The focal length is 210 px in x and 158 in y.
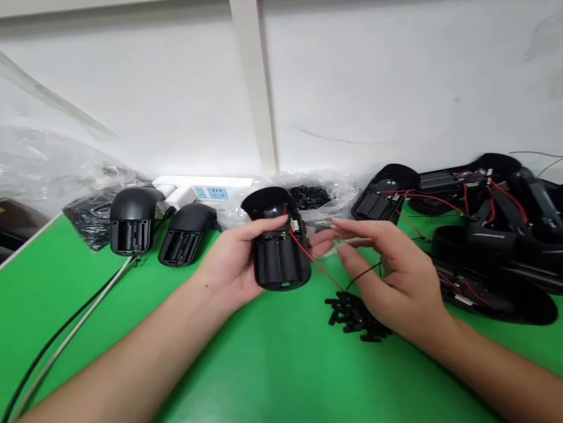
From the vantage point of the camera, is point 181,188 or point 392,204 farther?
point 181,188

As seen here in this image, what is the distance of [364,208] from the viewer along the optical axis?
308 millimetres

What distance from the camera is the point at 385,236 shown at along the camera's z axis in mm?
188

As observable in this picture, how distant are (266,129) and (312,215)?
0.555 feet

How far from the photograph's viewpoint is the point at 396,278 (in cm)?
17.9

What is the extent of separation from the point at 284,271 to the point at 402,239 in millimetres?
112

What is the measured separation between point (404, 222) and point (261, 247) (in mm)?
234

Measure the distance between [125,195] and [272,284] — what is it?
0.894 ft

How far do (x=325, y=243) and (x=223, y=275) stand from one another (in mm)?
107

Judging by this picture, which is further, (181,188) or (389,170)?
(181,188)

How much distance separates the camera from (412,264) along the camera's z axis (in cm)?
17.3

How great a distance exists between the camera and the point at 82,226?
33.0 centimetres

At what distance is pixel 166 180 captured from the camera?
1.266 feet

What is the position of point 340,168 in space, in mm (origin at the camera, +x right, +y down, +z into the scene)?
(105, -101, 380)

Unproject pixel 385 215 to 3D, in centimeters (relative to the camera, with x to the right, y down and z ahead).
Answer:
(15.0, 0.7, 31.4)

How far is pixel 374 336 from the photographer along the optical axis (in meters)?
0.236

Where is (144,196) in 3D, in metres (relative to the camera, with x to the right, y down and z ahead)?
(-0.202, -0.030, 0.312)

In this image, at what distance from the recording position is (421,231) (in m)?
0.323

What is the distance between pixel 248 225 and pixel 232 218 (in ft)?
0.255

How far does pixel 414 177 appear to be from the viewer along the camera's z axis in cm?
33.0
